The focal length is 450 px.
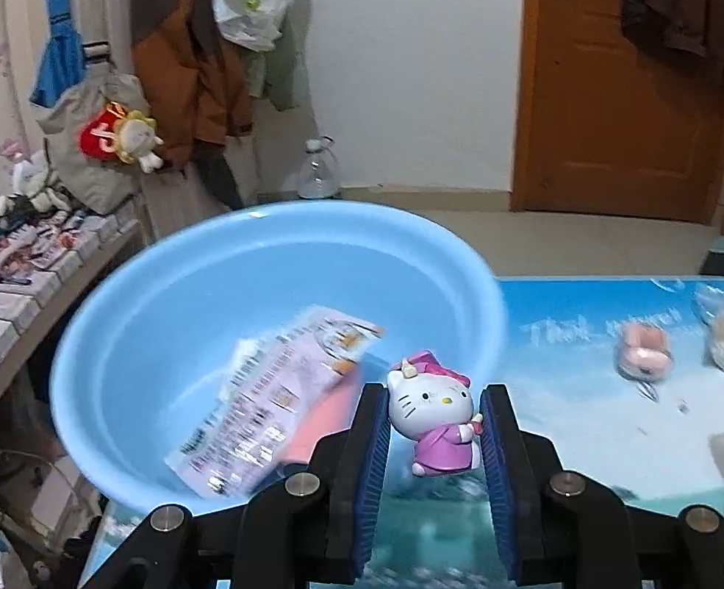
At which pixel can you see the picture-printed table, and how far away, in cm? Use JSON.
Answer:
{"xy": [583, 445], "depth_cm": 25.2}

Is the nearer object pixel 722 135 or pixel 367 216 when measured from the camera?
pixel 367 216

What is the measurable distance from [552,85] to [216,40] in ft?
3.635

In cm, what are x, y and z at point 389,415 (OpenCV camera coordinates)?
(0.7, 3.4, 12.4)

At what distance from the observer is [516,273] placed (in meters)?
1.361

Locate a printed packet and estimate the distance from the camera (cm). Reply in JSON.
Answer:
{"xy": [274, 394], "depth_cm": 26.8}

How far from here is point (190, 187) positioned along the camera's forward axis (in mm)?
1242

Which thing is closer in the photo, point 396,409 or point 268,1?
point 396,409

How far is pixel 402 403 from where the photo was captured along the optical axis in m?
0.122

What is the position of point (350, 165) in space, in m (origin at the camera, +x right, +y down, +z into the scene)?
(-0.050, -0.494, 1.694)

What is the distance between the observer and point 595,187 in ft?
5.039

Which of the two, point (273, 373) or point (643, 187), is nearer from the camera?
point (273, 373)

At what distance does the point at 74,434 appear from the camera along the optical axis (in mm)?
173

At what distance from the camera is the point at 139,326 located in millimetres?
291

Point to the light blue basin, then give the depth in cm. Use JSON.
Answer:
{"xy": [156, 298], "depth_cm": 30.8}

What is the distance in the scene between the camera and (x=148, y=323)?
299mm

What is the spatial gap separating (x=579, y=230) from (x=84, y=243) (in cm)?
157.4

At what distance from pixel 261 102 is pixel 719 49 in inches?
64.57

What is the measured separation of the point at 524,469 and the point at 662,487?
0.219 meters

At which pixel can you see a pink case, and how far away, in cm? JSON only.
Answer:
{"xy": [640, 358], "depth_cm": 27.5}

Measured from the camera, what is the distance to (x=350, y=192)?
1.747 metres
